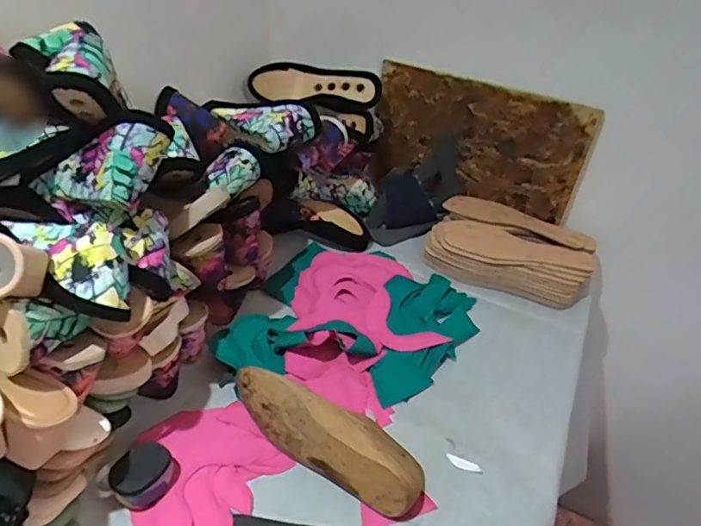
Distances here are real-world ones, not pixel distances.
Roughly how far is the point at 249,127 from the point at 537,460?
23.19 inches

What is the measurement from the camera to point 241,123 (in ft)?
2.591

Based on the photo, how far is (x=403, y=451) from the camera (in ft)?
1.980

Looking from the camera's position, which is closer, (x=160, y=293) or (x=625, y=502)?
(x=160, y=293)

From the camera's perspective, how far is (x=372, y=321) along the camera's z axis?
2.498 feet

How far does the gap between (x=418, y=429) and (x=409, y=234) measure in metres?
0.405

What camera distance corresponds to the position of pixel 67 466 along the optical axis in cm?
53.4

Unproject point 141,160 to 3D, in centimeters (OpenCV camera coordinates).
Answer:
(-20.8, -10.2, 53.1)

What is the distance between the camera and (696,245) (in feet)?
3.098

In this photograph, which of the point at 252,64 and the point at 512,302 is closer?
the point at 512,302

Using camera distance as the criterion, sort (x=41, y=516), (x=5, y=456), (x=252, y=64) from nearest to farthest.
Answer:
1. (x=5, y=456)
2. (x=41, y=516)
3. (x=252, y=64)

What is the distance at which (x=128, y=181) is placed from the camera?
0.526 meters

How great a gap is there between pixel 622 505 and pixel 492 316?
0.868 metres

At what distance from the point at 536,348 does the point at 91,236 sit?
0.585 metres

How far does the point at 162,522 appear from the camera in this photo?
21.34 inches

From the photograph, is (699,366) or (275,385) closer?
(275,385)

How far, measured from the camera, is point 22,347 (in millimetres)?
443

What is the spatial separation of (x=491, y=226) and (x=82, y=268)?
0.647 m

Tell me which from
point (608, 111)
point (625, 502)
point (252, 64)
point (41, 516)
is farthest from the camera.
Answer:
point (625, 502)

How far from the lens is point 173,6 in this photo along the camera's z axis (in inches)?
44.04

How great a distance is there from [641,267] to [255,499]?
917 mm

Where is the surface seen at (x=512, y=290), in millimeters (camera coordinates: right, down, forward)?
(262, 44, 862)

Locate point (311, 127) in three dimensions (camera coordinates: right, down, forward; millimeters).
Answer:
(-58, -202, 791)
